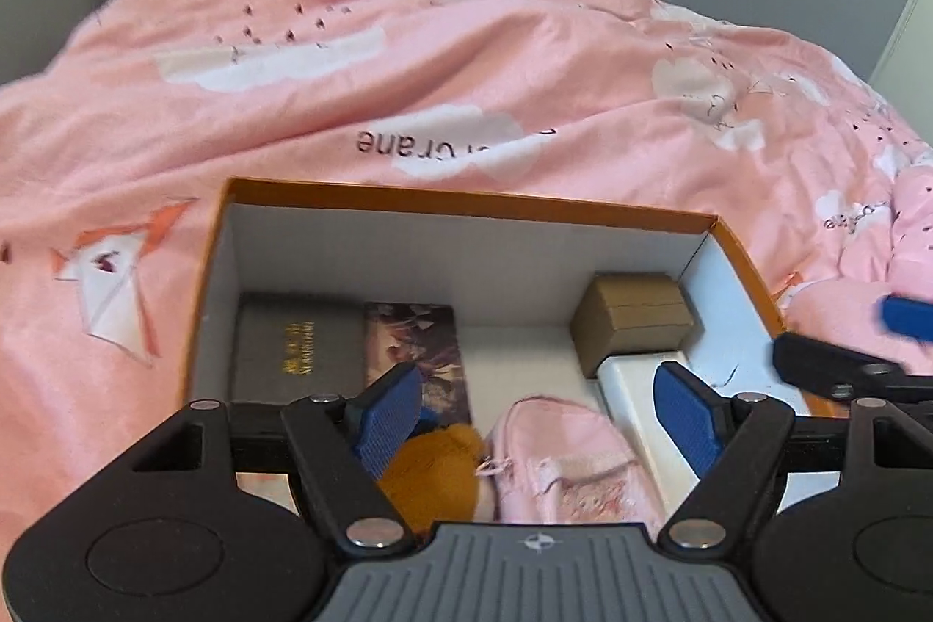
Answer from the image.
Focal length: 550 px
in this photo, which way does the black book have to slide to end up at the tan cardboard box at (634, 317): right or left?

right

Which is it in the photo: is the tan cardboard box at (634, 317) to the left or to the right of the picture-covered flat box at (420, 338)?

right

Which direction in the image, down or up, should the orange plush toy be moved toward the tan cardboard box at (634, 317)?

up

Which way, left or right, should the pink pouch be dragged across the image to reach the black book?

left

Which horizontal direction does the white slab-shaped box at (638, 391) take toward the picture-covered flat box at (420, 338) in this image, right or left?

left

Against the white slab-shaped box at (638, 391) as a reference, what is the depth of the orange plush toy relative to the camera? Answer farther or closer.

closer

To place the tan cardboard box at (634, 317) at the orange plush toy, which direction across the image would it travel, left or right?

left

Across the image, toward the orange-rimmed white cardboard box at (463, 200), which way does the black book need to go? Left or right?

right

